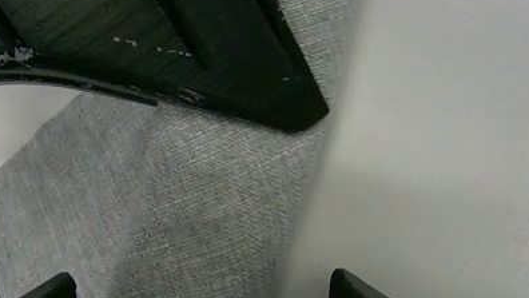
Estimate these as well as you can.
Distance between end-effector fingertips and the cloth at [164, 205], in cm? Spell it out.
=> three centimetres
